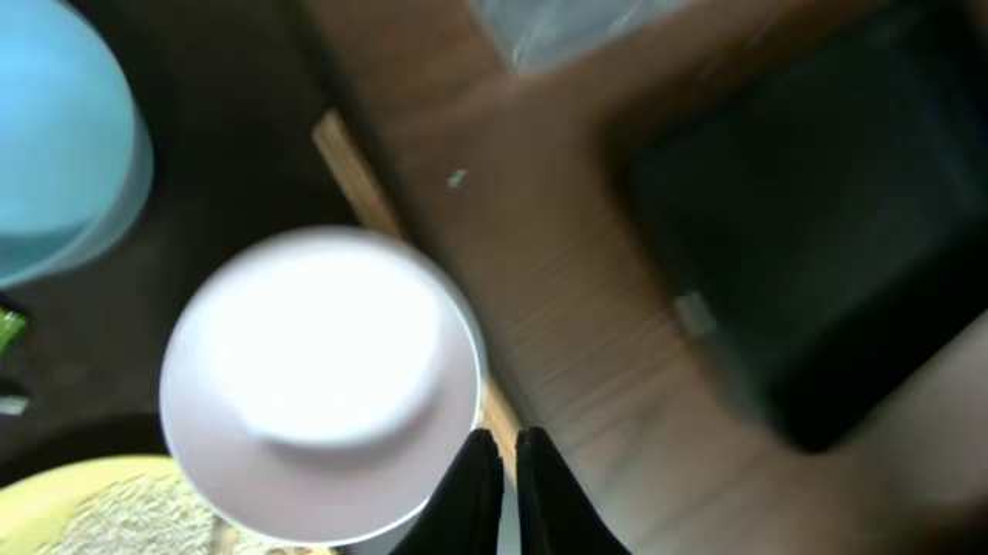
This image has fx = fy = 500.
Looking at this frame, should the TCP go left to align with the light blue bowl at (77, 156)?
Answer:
yes
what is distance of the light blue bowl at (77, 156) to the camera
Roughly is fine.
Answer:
The light blue bowl at (77, 156) sits 221 millimeters from the camera.
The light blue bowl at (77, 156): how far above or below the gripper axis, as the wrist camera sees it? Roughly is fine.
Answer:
According to the wrist camera, the light blue bowl at (77, 156) sits relative to the claw's center line at 24 millimeters up.
